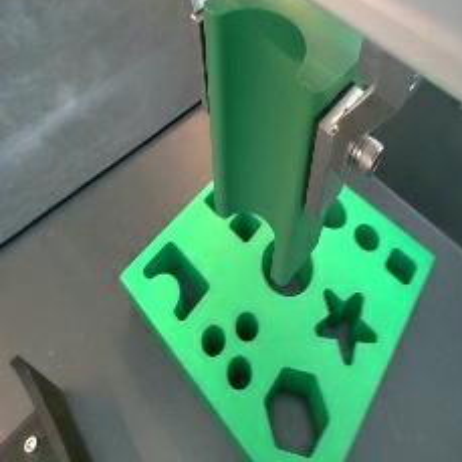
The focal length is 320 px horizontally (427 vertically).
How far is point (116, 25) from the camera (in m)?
0.450
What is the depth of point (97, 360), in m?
0.320
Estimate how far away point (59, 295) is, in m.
0.352
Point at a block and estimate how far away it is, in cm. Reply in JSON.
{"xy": [317, 348], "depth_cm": 28.0}
